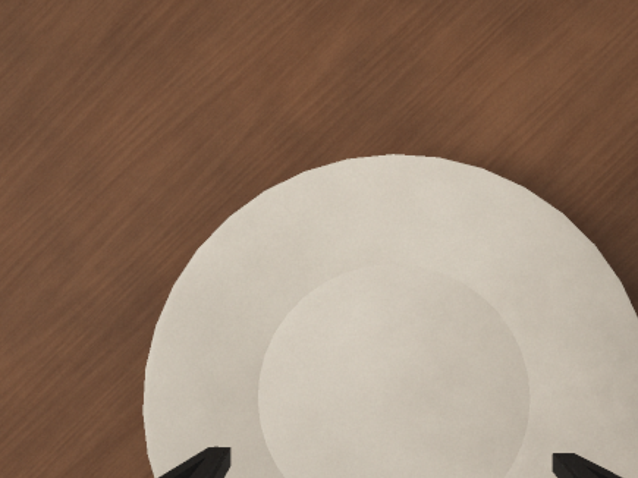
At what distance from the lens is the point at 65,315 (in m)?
0.207

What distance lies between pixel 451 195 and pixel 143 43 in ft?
0.481

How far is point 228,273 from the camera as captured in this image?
18.6cm

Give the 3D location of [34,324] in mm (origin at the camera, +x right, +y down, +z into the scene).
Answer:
(-125, 38, 208)

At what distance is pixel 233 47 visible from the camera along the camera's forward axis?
200mm

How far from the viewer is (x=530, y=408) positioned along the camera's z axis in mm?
185

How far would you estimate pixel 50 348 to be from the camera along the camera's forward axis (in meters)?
0.208

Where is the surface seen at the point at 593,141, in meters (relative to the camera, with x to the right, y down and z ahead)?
(0.116, -0.041, 0.187)

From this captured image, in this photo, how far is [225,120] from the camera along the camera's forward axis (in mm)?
201

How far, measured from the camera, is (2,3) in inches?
8.24

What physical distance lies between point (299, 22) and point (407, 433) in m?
0.181

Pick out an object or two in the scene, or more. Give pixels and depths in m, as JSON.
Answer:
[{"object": "plate", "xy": [398, 389], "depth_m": 0.190}]

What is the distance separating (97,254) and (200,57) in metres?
0.096

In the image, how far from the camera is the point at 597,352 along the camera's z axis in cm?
17.4
